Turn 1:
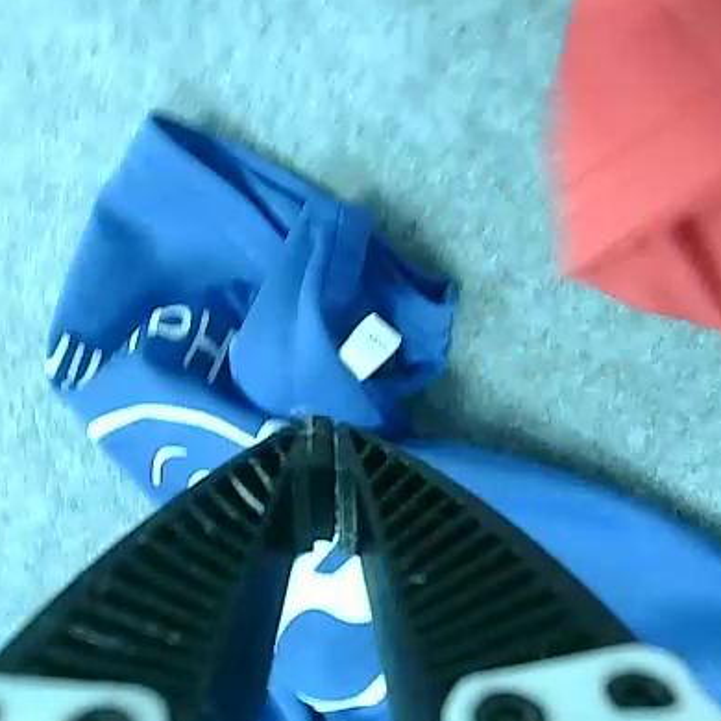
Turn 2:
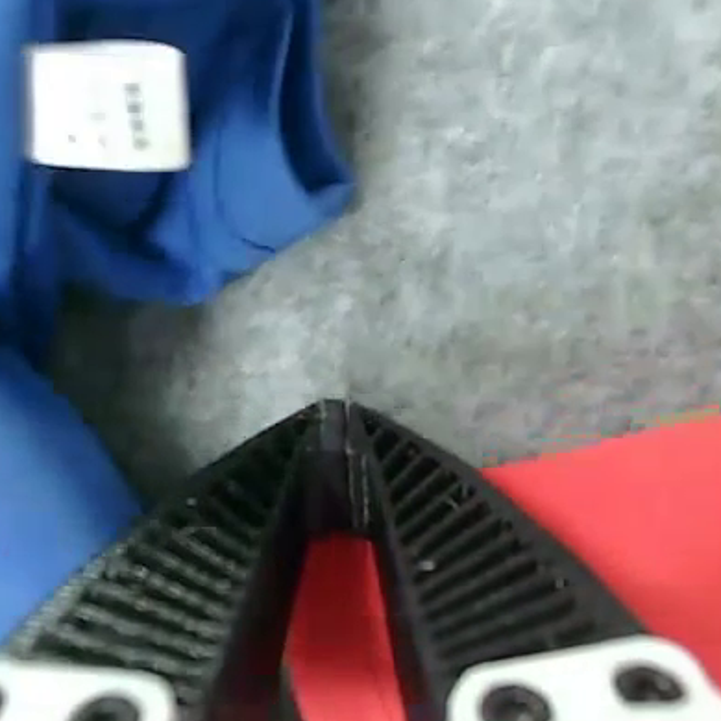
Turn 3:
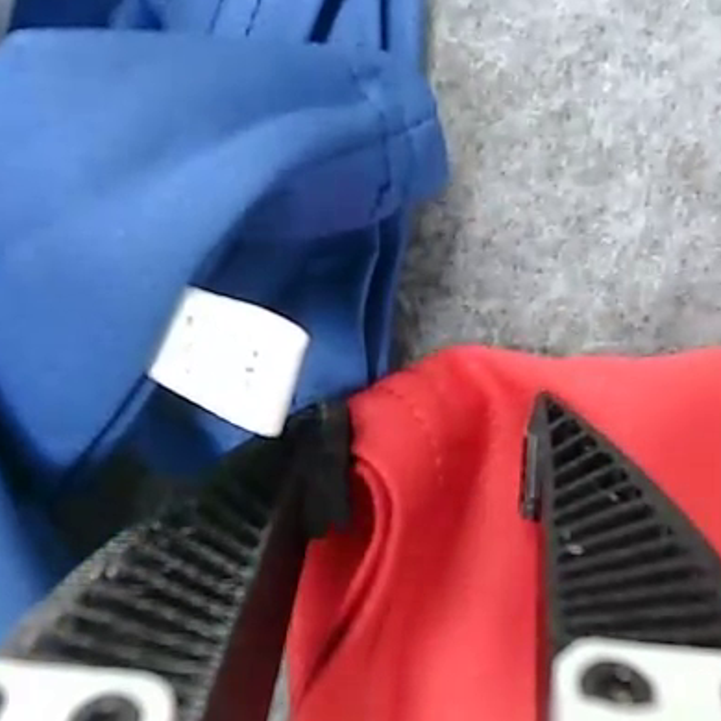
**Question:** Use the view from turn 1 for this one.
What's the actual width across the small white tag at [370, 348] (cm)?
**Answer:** 1.7 centimetres

